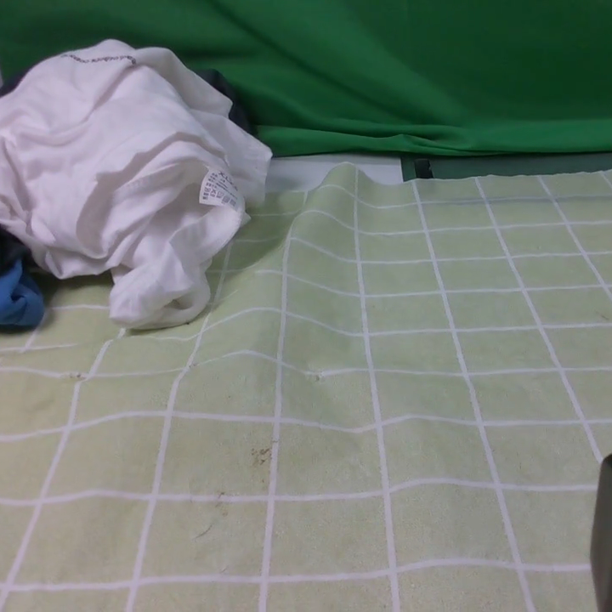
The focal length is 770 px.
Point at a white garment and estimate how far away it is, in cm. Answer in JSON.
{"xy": [107, 162], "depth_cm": 43.4}
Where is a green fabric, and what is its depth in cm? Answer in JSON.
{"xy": [364, 75], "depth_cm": 61.1}
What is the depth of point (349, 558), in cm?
28.9
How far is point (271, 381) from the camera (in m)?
0.359
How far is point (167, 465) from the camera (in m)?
0.325
